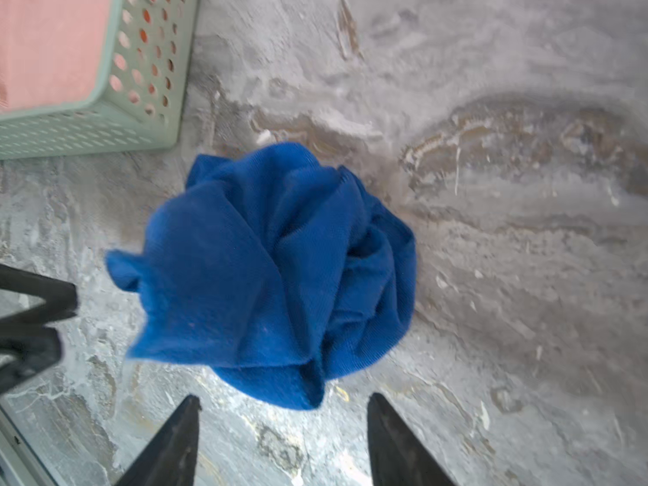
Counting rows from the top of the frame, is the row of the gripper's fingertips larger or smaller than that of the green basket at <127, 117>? larger
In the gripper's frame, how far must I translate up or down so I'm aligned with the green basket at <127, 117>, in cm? up 7.0 centimeters
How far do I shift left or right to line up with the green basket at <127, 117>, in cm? left 10.9 centimeters
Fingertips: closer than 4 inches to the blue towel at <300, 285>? yes
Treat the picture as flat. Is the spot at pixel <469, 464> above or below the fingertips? below
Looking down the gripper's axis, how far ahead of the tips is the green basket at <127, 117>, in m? approx. 0.164 meters
